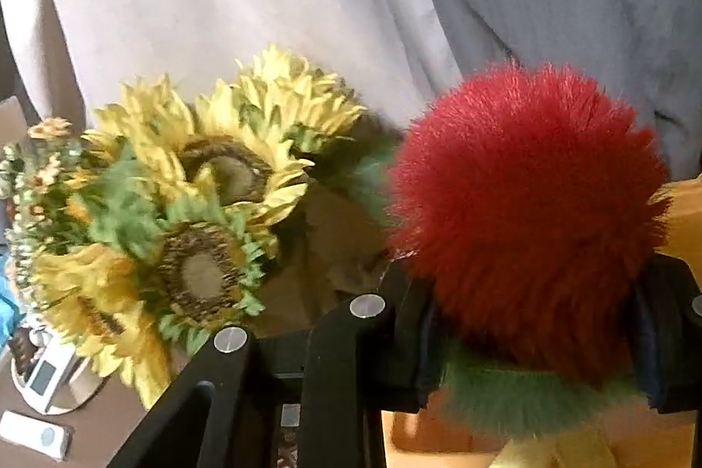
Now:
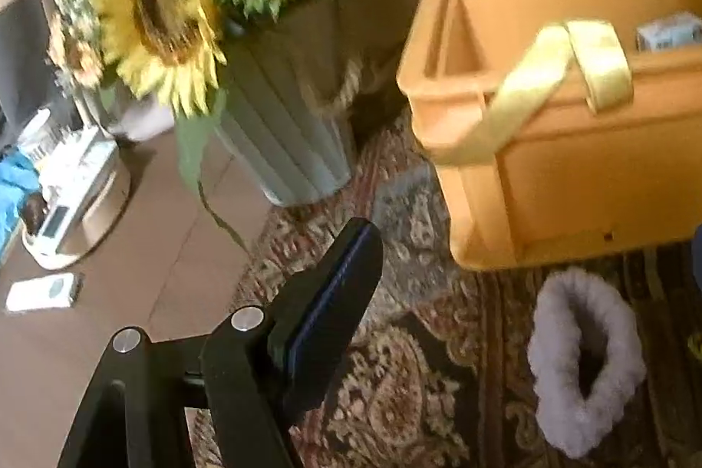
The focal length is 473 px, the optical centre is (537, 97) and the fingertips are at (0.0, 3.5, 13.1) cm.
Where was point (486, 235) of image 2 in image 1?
out of view
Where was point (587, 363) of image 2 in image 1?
out of view
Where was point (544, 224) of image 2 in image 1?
out of view
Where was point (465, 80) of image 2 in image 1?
[437, 460]
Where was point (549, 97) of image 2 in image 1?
out of view
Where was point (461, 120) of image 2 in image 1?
out of view
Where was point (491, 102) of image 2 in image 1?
out of view
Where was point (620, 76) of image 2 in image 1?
out of view
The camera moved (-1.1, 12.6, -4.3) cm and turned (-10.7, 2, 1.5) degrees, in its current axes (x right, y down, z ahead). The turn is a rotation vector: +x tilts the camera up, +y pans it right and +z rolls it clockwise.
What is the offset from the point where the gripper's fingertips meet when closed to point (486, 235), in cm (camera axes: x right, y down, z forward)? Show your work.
In image 1: out of view, so can't triangulate
Depth ≈ 27.4 cm
Right of the camera ≈ -3.0 cm
Down from the camera ≈ 8.3 cm
From the fingertips = (right, down, depth) - fingertips = (-3.0, 8.3, 27.4) - (0.0, 3.5, 13.1) = (-3.0, 4.8, 14.3) cm
Between the fingers? no
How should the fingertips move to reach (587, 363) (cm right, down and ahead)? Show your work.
In image 1: out of view, so can't triangulate
Depth ≈ 19.9 cm
Right of the camera ≈ 2.4 cm
Down from the camera ≈ 12.7 cm
From the fingertips = (right, down, depth) - fingertips = (2.4, 12.7, 19.9) - (0.0, 3.5, 13.1) = (2.4, 9.2, 6.8) cm
Between the fingers? no
